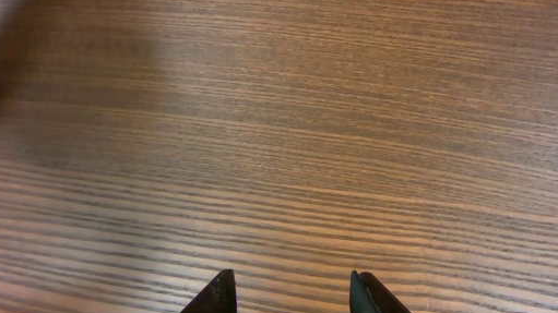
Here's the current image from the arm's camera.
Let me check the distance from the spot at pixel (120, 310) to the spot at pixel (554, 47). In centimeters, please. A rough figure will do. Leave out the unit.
33
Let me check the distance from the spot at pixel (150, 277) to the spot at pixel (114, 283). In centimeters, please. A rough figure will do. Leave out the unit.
3
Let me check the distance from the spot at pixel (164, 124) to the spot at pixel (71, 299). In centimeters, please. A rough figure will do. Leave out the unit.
15
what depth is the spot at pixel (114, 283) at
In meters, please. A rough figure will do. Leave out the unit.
0.26
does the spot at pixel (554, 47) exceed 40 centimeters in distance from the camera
no
